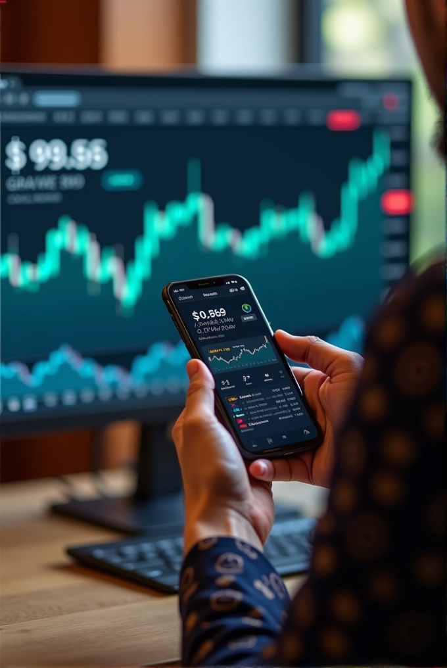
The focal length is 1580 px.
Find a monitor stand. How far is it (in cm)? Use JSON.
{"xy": [148, 493], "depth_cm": 158.3}
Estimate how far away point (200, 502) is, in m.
1.124
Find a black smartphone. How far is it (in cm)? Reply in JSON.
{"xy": [244, 365], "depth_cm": 125.1}
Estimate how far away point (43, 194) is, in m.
1.461
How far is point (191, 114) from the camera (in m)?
1.537
